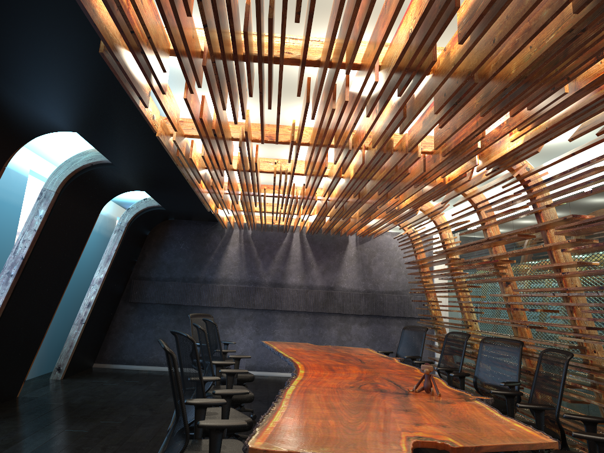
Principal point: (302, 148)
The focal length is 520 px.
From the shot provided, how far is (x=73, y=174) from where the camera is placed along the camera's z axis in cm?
656

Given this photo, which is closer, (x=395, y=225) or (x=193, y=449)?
(x=193, y=449)

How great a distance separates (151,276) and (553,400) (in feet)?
27.9

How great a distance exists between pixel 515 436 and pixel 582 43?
7.55 ft

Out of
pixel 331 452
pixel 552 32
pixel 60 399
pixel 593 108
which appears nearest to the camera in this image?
pixel 331 452

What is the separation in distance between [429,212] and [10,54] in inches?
233

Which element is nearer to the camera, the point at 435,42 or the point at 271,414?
the point at 435,42

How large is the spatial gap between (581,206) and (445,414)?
4.02m

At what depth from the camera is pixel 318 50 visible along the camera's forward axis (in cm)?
353

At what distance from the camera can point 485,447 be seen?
2.83 meters

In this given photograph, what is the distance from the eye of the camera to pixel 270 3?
267 cm

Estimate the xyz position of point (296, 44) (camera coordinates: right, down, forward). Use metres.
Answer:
(-0.04, -0.71, 3.53)

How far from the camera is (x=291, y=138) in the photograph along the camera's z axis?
470 cm

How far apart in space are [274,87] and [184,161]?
1466mm

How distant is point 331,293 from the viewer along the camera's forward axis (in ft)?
36.3

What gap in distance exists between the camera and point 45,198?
639cm

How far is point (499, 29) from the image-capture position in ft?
9.17

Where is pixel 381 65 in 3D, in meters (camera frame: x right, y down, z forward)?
(0.54, -0.57, 3.50)

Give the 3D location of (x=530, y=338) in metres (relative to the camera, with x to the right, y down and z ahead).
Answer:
(2.64, 2.18, 5.97)

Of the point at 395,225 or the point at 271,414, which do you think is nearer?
the point at 271,414

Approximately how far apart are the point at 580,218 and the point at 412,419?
2380mm

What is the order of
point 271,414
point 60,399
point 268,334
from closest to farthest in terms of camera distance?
point 271,414, point 60,399, point 268,334

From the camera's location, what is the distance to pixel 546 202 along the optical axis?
535 cm
